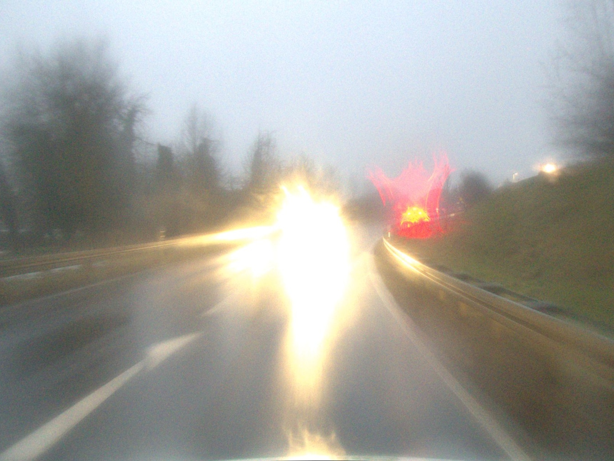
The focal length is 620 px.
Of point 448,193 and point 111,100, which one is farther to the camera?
point 448,193

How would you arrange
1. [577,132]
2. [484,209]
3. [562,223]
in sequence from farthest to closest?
1. [484,209]
2. [577,132]
3. [562,223]

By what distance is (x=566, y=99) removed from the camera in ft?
104

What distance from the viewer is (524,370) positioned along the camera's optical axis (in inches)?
276

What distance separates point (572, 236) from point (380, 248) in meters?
8.90

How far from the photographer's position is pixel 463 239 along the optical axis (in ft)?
97.0

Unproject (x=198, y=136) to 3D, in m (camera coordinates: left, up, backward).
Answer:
(6.66, 5.51, -38.30)

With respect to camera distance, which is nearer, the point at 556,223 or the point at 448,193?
the point at 556,223

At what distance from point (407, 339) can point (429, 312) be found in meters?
2.90

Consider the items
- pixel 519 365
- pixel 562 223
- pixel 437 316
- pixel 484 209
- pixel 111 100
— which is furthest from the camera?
pixel 484 209

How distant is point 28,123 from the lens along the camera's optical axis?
39778 millimetres

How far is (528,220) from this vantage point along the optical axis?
71.7ft

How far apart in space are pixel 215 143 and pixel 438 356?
32.4 m

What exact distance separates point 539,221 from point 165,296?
13212 millimetres

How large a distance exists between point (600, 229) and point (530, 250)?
119 inches

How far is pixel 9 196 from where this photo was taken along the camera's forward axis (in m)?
42.9

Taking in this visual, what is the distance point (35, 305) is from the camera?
37.5ft

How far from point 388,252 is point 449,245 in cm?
861

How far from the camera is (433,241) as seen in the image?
129 feet

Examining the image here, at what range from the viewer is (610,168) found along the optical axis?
19807 millimetres

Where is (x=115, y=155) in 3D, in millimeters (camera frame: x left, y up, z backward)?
(7360, 2749, -23912)

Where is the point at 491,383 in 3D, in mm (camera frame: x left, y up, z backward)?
(-1950, -1544, -6529)

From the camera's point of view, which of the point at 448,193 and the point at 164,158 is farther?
the point at 164,158
